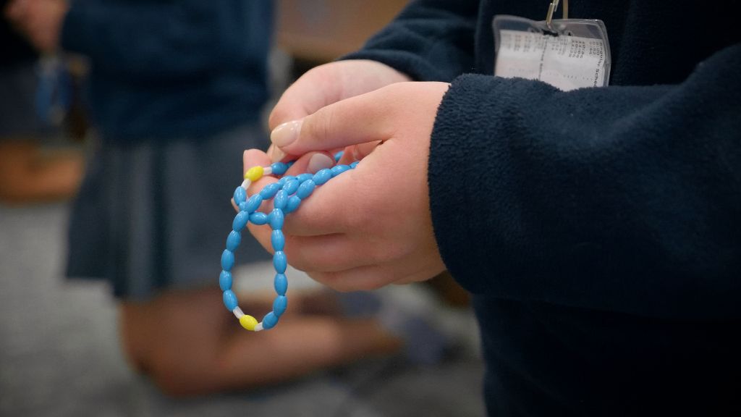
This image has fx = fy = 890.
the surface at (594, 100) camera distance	48.8cm
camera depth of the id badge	59.2cm
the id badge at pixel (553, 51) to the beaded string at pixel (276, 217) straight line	22.1cm
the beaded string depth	51.3cm
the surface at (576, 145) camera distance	46.7cm
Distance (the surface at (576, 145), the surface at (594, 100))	3.6cm
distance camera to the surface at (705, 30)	50.2cm
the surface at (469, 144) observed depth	48.3cm
